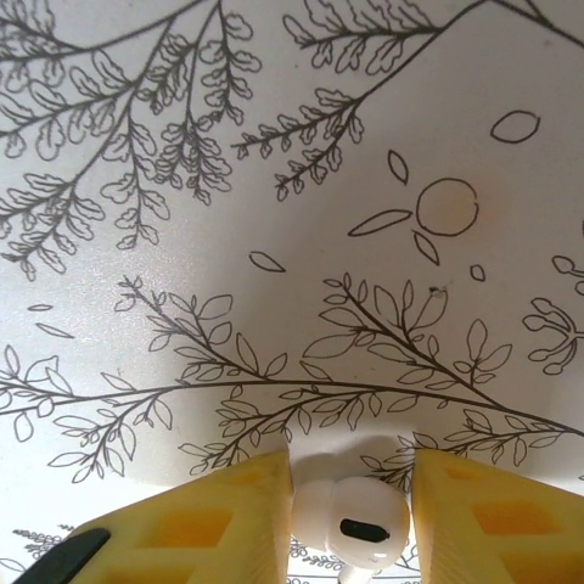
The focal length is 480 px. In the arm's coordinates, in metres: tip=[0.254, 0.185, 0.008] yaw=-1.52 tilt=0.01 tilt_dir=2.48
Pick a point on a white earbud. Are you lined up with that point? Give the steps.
White earbud: at (355, 517)
Where the gripper would land: (352, 472)
Offset right in the picture ≈ 0.000 m
Offset up in the picture ≈ 0.000 m
Picture right, in the arm's axes = (cos(yaw), sin(yaw)) = (cos(-1.52), sin(-1.52)) = (0.051, -0.999)
Picture up, in the arm's axes = (-sin(yaw), cos(yaw)) = (0.999, 0.051)
Move = offset right × picture right + offset up × picture up = 0.000 × (0.051, -0.999) + 0.000 × (0.999, 0.051) = (0.000, 0.000) m
Target = tip + move = (0.254, 0.185) + (0.000, 0.000) = (0.254, 0.185) m
Length of the move = √(0.000² + 0.000²) = 0.000 m
Lined up (within 0.02 m)? 0.000 < 0.02, so yes
